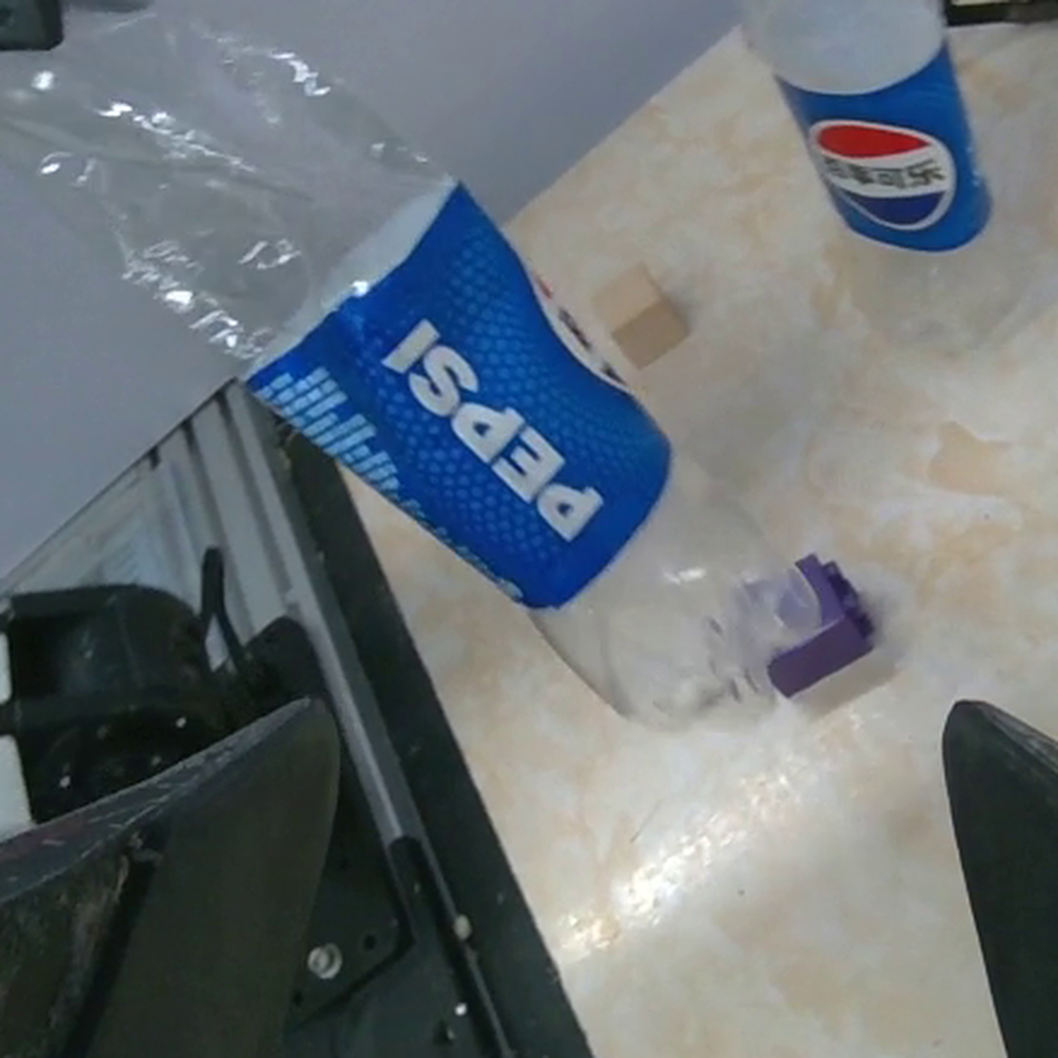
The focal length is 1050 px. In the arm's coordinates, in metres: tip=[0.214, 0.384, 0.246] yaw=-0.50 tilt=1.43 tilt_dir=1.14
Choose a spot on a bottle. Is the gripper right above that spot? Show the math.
Bottle: pixel (316, 251)
Going straight down, the gripper lands at: (962, 991)
Gap right in the picture ≈ -0.056 m
Gap up in the picture ≈ 0.096 m
Picture right, in the arm's axes = (cos(yaw), sin(yaw)) = (cos(-0.50), sin(-0.50)) = (0.878, -0.479)
Picture up, in the arm's axes = (-sin(yaw), cos(yaw)) = (0.479, 0.878)
Move = gap right * picture right + gap up * picture up = -0.056 * (0.878, -0.479) + 0.096 * (0.479, 0.878) = (-0.003, 0.111) m
Target = tip + move = (0.214, 0.384) + (-0.003, 0.111) = (0.211, 0.495) m
Distance to move = sqrt((-0.003)^2 + 0.111^2) = 0.111 m
Lined up (within 0.02 m)? 0.111 >= 0.02, so no
